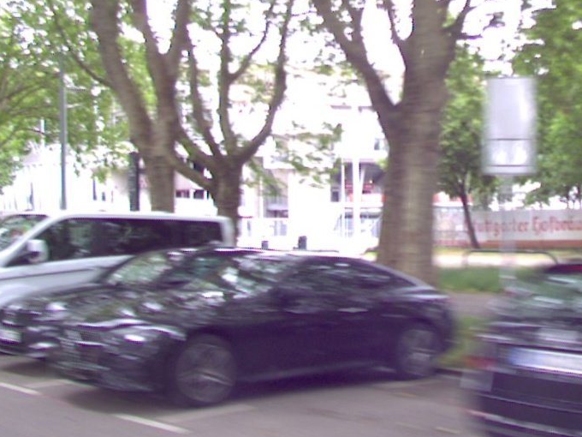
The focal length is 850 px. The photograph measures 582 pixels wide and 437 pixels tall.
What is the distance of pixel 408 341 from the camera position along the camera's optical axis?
9430 millimetres

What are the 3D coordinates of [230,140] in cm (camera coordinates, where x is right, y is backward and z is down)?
(-194, -2843, -247)

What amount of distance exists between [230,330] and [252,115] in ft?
72.5

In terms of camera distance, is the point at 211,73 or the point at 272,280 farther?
the point at 211,73

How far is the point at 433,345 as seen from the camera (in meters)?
9.71

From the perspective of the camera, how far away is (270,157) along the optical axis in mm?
30305

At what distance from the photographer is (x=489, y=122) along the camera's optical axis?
10.8 meters

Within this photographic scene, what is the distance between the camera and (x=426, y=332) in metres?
9.64

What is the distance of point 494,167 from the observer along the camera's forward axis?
10.8 meters

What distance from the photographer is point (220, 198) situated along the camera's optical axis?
91.5 ft

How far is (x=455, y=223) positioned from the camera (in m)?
49.5

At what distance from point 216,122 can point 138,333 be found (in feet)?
73.7

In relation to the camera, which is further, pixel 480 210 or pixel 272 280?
pixel 480 210

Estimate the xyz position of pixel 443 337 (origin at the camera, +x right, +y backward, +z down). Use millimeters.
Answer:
(1764, -9706, 1326)

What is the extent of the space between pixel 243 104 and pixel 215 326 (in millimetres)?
22367

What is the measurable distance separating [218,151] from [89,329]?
1980cm

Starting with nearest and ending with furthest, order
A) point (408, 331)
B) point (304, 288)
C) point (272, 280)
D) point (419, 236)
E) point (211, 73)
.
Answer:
point (304, 288), point (408, 331), point (272, 280), point (419, 236), point (211, 73)

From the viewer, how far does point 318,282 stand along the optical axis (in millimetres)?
10490

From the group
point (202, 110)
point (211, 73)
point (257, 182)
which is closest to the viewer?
point (202, 110)

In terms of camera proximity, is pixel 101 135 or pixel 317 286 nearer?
pixel 317 286

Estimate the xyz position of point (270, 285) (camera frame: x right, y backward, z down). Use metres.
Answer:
(-0.22, -10.25, 0.78)

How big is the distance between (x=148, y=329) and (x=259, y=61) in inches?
1163

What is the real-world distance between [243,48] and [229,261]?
1076 inches
